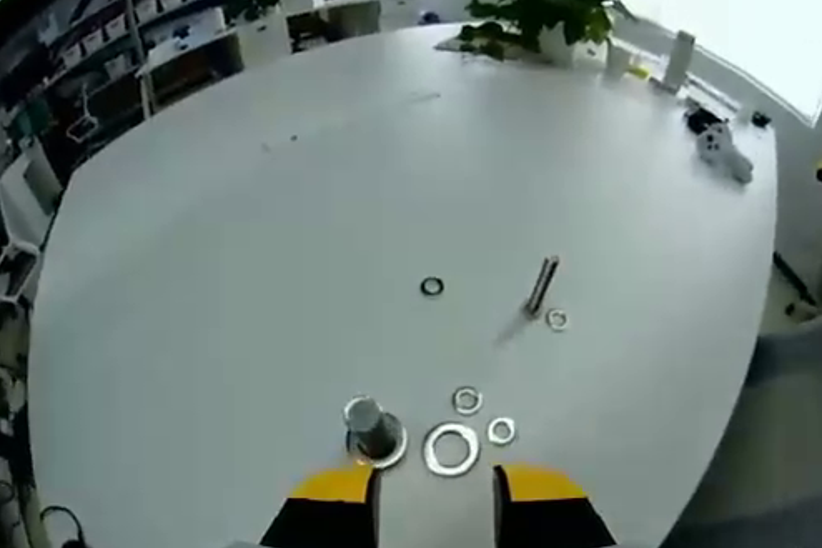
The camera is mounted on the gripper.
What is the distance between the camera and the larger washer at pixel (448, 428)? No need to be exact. Roughly 22 cm.
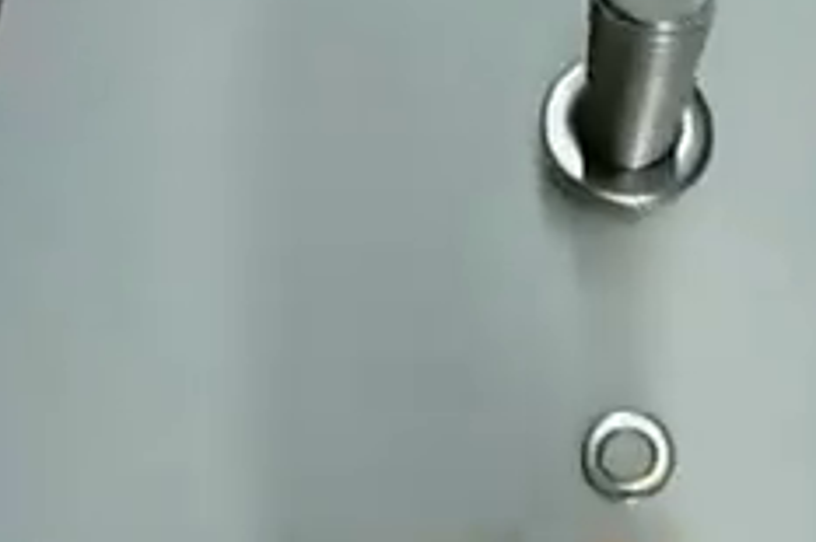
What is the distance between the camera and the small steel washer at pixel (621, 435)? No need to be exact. Roughly 15 cm.
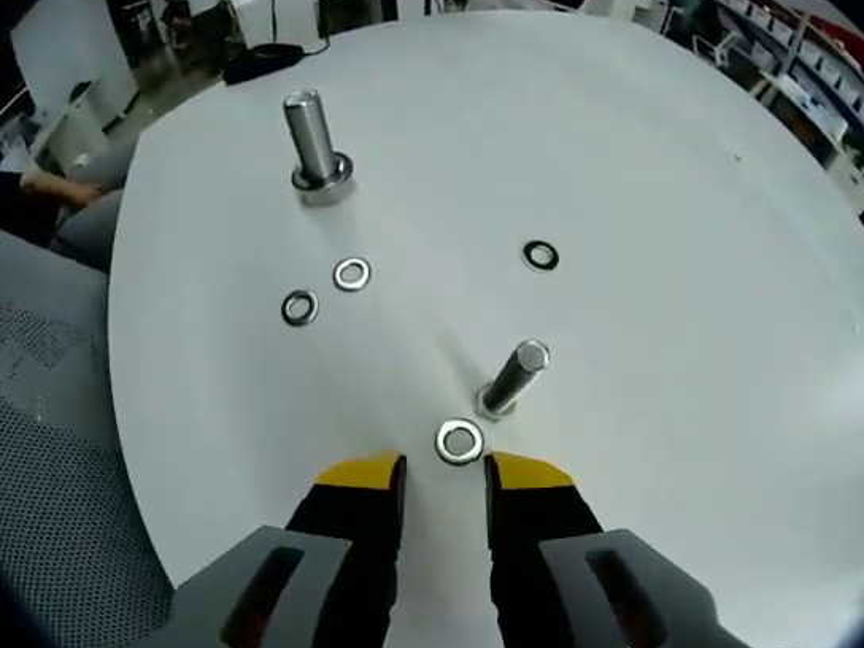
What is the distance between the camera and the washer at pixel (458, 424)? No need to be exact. Roughly 13 cm.
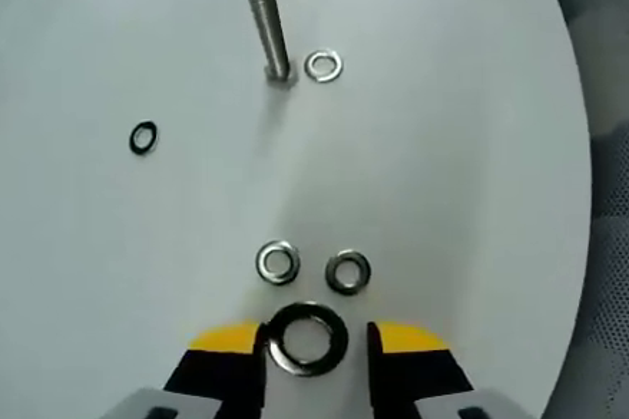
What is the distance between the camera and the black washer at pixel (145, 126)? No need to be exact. Roughly 14 cm.
